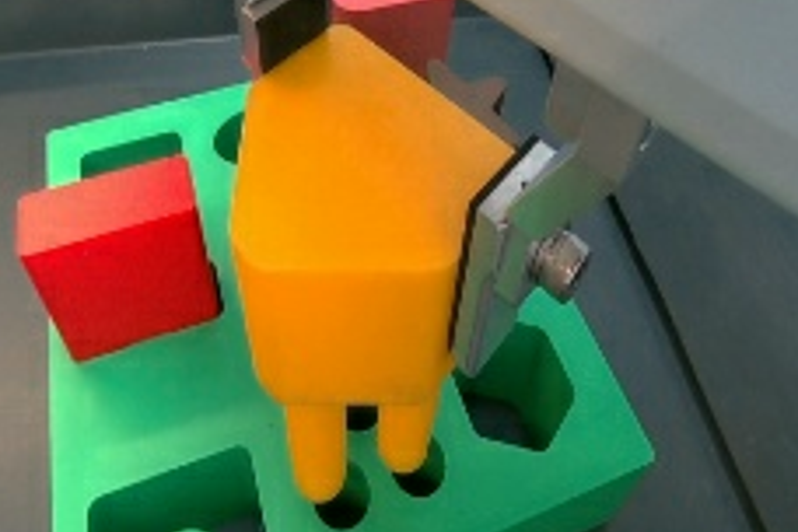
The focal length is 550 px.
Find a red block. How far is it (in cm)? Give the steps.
Pixel: (117, 260)
Opposite edges: (33, 283), (202, 239)
Size in pixels = √((202 - 33)² + (283 - 239)²) = 175 px
Real size ≈ 6.2 cm
Depth = focal length · real size / size in pixels = 550 · 6.2 / 175 = 19.5 cm
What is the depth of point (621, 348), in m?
0.303
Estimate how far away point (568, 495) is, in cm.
21.0
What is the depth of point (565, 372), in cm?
23.6
